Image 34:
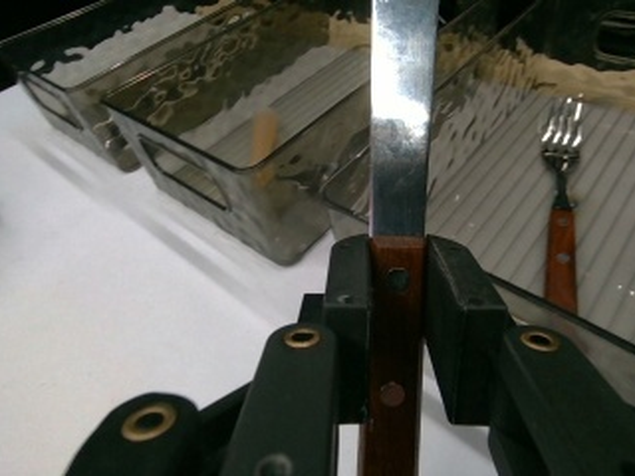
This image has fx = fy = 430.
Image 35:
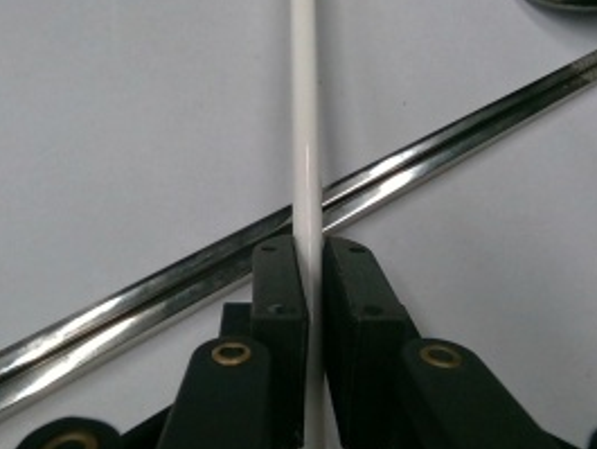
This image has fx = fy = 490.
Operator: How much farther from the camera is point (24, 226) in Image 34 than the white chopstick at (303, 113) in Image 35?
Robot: 0.230 metres
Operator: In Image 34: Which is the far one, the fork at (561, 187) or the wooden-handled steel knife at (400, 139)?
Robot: the fork
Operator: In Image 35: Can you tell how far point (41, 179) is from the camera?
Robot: 0.140 metres
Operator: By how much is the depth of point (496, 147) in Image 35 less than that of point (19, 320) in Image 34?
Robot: 0.142 metres
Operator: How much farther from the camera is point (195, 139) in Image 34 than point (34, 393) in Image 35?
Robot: 0.241 metres
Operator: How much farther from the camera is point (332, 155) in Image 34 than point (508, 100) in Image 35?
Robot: 0.101 metres
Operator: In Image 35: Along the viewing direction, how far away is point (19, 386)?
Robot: 0.114 metres
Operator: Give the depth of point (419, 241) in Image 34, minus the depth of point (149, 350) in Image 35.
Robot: -0.030 metres
